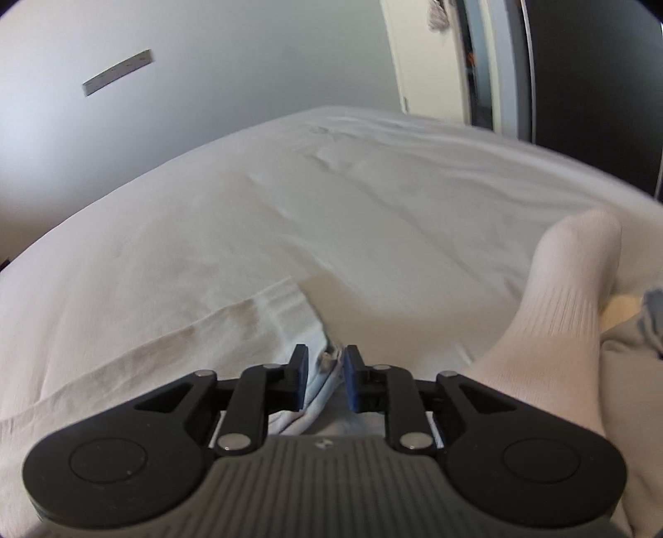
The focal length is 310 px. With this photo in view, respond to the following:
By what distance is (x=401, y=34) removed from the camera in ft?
4.561

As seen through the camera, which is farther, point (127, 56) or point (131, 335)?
point (127, 56)

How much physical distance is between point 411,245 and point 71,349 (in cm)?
38.9

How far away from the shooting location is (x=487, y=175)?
35.8 centimetres

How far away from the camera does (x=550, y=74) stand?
0.872 meters

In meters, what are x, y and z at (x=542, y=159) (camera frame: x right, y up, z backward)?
(0.336, 0.187, -0.369)

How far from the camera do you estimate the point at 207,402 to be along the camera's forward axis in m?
0.076

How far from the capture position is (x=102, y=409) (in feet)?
0.646

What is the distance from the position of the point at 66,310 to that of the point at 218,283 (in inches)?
10.51

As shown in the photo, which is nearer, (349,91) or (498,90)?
(498,90)

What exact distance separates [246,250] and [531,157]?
1.428 ft

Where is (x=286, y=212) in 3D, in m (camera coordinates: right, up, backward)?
(-0.049, 0.083, -0.375)

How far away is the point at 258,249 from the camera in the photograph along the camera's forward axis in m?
0.325

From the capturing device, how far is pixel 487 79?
1176 millimetres

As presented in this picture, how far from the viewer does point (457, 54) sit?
1.075m

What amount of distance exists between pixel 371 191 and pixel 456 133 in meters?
0.283

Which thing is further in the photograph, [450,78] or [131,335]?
[450,78]

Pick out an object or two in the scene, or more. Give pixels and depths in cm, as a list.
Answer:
- bed sheet [373, 215]: 33.0 cm
